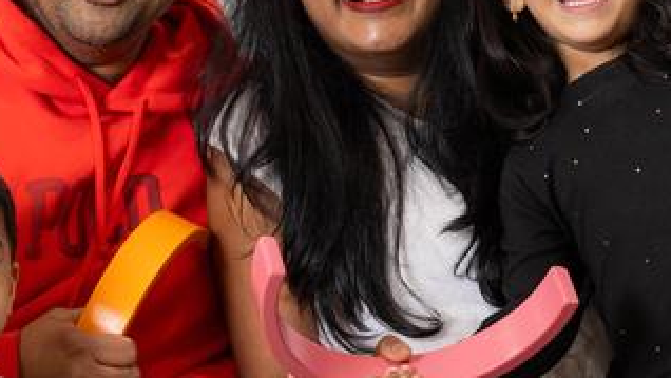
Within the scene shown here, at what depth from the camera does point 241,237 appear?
2.05 m

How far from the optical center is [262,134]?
2051 millimetres

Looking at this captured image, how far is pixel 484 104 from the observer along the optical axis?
1.97m

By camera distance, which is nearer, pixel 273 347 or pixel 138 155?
pixel 273 347

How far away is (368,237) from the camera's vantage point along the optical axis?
201 cm

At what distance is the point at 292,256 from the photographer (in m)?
2.01

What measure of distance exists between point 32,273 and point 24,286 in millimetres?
17

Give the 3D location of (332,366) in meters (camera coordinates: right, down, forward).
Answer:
(0.00, 0.18, 1.75)

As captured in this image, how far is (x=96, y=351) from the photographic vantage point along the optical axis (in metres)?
1.79

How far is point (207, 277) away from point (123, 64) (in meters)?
0.28

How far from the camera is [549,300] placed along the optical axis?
5.58 feet

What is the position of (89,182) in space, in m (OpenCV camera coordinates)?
(-0.28, -0.01, 1.99)

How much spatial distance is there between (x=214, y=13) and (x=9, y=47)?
0.31 metres

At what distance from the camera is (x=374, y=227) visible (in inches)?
79.4

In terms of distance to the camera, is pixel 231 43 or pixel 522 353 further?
pixel 231 43

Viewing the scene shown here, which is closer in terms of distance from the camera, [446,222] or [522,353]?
[522,353]

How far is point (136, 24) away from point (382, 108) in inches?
12.8

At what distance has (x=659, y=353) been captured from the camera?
1789 mm

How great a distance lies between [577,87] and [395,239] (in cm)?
29

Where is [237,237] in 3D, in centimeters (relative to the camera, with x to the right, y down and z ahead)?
(-12, 6, 205)

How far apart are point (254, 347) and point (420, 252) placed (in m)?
0.22
